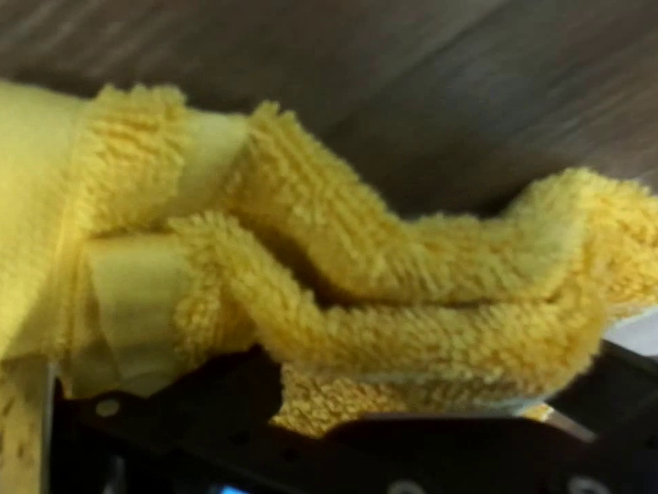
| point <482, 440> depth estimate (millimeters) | 91 |
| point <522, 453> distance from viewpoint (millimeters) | 89 |
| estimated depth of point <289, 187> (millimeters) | 102 |
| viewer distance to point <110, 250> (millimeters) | 95 |
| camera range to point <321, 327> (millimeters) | 105 |
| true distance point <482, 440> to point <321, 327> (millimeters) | 36 |
